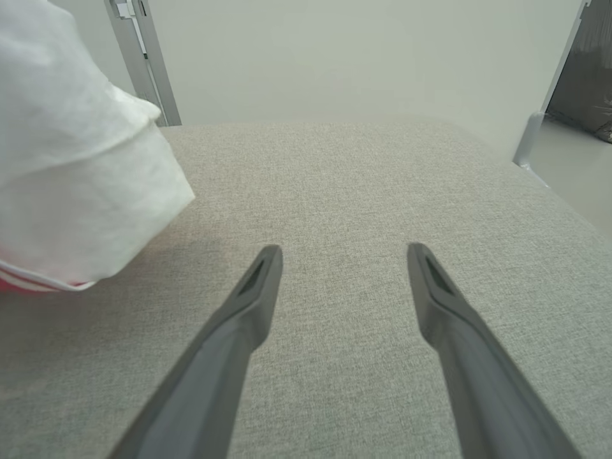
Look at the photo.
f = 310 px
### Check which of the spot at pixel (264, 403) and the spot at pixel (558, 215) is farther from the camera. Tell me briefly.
The spot at pixel (558, 215).

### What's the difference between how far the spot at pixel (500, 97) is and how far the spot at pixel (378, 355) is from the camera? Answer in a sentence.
My estimate is 62.0 cm.

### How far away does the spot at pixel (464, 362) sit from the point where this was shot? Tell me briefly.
Estimated at 6.4 cm.

